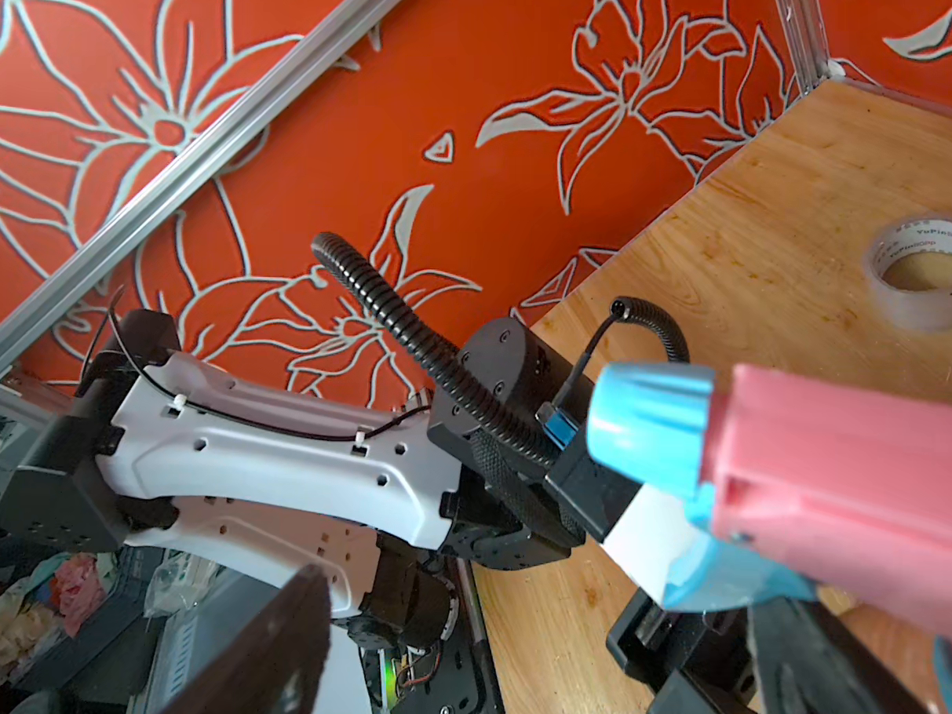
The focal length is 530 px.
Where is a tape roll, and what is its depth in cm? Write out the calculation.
Pixel: (932, 309)
Opposite edges: (928, 214), (928, 331)
Size in pixels = 331 − 214 = 117 px
True size ≈ 10.3 cm
Distance = focal length × true size / size in pixels = 530 × 10.3 / 117 = 46.7 cm
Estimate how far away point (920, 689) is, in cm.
34.2
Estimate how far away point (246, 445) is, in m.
0.299
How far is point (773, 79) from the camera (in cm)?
77.0
